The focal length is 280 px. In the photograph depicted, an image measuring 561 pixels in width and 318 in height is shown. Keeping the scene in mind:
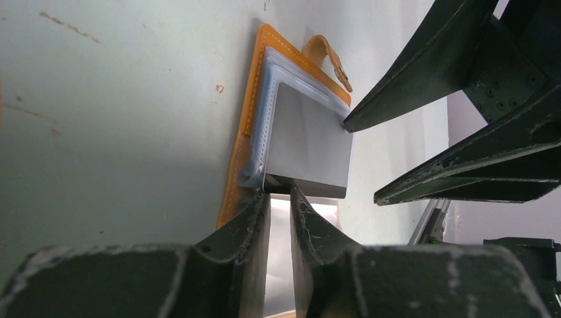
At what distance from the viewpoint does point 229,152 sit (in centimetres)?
13.7

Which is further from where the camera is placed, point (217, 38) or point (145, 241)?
point (217, 38)

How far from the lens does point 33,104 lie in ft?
0.26

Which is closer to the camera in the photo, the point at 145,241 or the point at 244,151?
the point at 145,241

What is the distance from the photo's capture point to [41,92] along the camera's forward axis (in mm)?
82

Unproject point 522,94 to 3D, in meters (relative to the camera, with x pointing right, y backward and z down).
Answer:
(0.119, -0.139, -0.032)

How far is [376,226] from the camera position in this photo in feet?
0.94

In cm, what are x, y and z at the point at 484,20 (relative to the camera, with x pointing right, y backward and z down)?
(10.0, -13.9, -6.9)

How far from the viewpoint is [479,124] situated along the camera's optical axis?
1.899 feet

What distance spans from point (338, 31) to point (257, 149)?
12.9 centimetres

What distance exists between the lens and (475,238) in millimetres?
672

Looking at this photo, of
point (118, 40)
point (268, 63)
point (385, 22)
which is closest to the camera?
point (118, 40)

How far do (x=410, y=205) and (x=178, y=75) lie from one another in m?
0.35

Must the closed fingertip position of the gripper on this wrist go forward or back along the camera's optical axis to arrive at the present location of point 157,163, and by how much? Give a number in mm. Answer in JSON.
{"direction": "back", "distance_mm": 40}

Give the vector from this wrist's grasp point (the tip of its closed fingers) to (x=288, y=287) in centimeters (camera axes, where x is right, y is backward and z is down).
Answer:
(0.6, -1.9, 5.8)

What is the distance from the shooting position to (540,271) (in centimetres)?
30.8

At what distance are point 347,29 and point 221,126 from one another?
14.9 centimetres

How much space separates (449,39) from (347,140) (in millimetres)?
83

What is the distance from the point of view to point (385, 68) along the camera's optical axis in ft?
0.94

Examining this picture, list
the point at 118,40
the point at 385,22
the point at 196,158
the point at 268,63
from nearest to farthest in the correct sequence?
the point at 118,40 → the point at 196,158 → the point at 268,63 → the point at 385,22

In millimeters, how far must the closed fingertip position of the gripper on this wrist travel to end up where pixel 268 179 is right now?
11

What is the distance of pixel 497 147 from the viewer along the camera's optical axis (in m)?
0.12

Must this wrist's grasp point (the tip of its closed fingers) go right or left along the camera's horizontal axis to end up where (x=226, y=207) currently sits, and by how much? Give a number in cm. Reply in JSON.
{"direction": "left", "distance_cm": 2.5}

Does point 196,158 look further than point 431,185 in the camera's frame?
No

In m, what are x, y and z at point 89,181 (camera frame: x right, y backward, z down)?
(-0.063, -0.092, 0.007)

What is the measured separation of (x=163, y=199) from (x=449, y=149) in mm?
128

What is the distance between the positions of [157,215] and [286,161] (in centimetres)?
6.9
